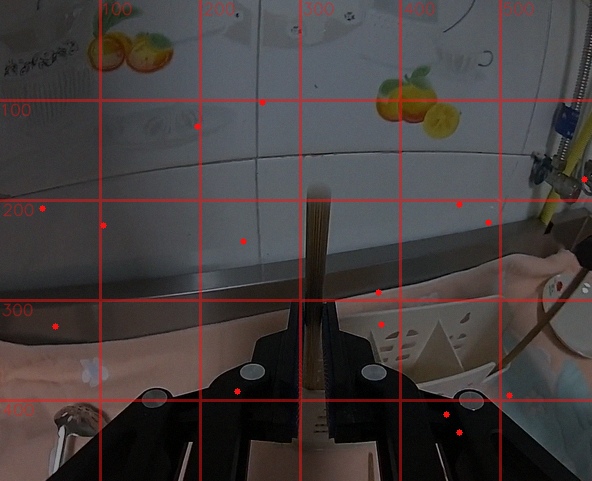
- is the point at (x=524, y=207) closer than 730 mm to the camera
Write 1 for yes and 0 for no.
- 1
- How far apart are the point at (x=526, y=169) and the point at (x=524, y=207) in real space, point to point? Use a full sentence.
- distance from the point at (x=526, y=169) to the point at (x=524, y=207) is roughly 75 mm
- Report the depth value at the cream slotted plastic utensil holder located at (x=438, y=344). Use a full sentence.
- Seen from the camera, the cream slotted plastic utensil holder located at (x=438, y=344) lies at a depth of 244 mm.
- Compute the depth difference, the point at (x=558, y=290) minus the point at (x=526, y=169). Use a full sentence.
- Depth-wise, the point at (x=558, y=290) exceeds the point at (x=526, y=169) by 63 mm.
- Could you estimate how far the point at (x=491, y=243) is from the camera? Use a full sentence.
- The point at (x=491, y=243) has a depth from the camera of 366 mm.
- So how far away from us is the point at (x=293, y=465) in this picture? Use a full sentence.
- From the lens, the point at (x=293, y=465) is about 245 mm away.
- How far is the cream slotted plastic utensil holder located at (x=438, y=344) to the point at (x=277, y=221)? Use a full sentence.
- The actual distance between the cream slotted plastic utensil holder located at (x=438, y=344) and the point at (x=277, y=221) is close to 182 mm.
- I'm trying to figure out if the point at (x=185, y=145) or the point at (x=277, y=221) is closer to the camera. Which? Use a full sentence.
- The nearer to the camera, of the point at (x=185, y=145) and the point at (x=277, y=221), is the point at (x=185, y=145).
